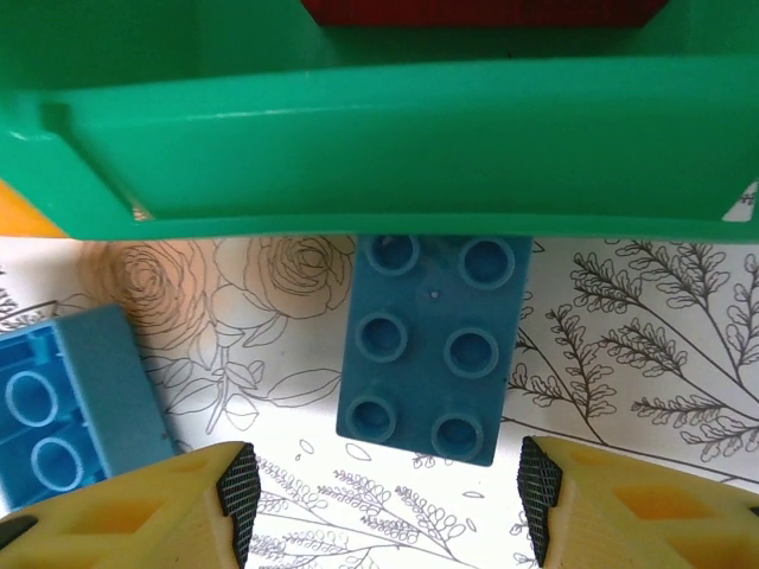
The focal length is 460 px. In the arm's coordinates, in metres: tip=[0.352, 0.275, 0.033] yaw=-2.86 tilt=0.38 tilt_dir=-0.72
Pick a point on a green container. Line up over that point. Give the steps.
Green container: at (380, 142)
Going straight down, the gripper lands at: (388, 460)
Offset right in the image ≈ 0.005 m
Offset up in the image ≈ 0.058 m
Image right, in the arm's axes = (cos(yaw), sin(yaw)) = (cos(-2.86), sin(-2.86)) = (-0.961, -0.278)
Image up, in the arm's axes = (-sin(yaw), cos(yaw)) = (0.278, -0.961)
Move = offset right × image right + offset up × image up = 0.005 × (-0.961, -0.278) + 0.058 × (0.278, -0.961) = (0.011, -0.057) m
New position = tip + move = (0.352, 0.275) + (0.011, -0.057) = (0.363, 0.218) m
Length of the move = √(0.011² + (-0.057)²) = 0.058 m
Lined up to begin with (within 0.02 m)? 0.058 ≥ 0.02, so no
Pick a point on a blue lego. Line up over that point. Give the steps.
Blue lego: at (433, 346)
Going straight down, the gripper lands at: (388, 460)
Offset right in the image ≈ 0.009 m
Offset up in the image ≈ 0.025 m
Image right, in the arm's axes = (cos(yaw), sin(yaw)) = (cos(-2.86), sin(-2.86)) = (-0.961, -0.278)
Image up, in the arm's axes = (-sin(yaw), cos(yaw)) = (0.278, -0.961)
Move = offset right × image right + offset up × image up = 0.009 × (-0.961, -0.278) + 0.025 × (0.278, -0.961) = (-0.002, -0.027) m
New position = tip + move = (0.352, 0.275) + (-0.002, -0.027) = (0.350, 0.248) m
Length of the move = √((-0.002)² + (-0.027)²) = 0.027 m
Lined up to begin with (within 0.02 m)? 0.027 ≥ 0.02, so no
